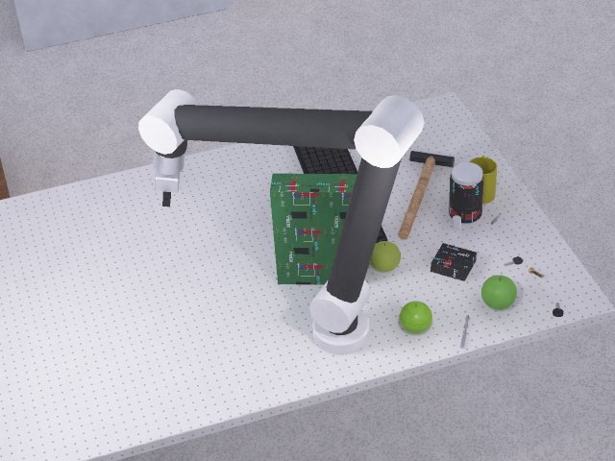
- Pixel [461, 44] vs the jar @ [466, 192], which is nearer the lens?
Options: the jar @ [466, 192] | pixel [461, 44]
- the jar @ [466, 192]
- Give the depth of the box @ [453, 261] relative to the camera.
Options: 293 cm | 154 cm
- 293 cm
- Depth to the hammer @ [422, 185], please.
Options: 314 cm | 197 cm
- 314 cm
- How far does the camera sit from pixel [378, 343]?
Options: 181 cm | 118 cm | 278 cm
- 278 cm
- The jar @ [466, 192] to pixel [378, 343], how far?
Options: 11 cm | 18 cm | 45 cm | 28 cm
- 45 cm
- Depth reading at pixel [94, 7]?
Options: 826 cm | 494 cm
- 494 cm
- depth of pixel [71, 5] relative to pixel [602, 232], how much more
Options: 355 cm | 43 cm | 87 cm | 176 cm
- 87 cm
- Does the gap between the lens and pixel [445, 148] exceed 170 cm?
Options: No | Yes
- Yes
